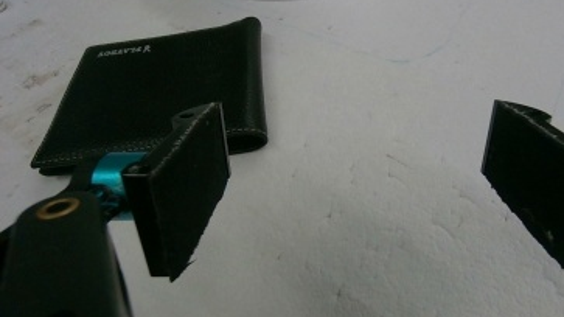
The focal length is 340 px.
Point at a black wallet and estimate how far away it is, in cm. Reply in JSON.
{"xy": [143, 80], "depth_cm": 18.8}
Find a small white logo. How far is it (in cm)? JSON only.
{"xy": [145, 48], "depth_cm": 20.7}
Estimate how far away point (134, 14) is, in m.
0.258
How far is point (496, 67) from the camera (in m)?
0.200
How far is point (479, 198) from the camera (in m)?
0.150
